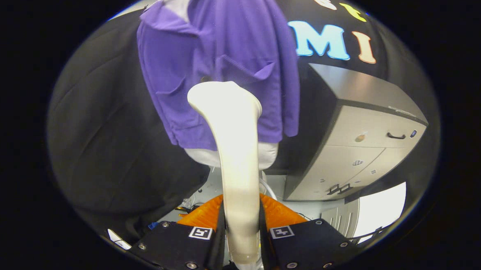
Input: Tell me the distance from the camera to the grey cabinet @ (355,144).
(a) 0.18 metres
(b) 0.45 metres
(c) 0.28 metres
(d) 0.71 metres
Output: (c)
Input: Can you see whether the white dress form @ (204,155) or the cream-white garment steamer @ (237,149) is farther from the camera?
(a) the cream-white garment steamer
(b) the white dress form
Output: (b)
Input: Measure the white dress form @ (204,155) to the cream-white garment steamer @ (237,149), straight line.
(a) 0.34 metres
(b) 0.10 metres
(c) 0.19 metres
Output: (a)
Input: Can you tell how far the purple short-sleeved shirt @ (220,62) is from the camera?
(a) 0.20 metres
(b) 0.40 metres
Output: (a)
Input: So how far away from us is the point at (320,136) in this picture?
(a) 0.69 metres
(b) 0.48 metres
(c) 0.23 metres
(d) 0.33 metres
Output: (d)
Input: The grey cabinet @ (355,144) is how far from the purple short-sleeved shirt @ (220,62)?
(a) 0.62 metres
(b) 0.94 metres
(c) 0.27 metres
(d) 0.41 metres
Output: (d)
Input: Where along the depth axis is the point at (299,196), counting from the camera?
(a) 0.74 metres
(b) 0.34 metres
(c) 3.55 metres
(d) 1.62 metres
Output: (a)
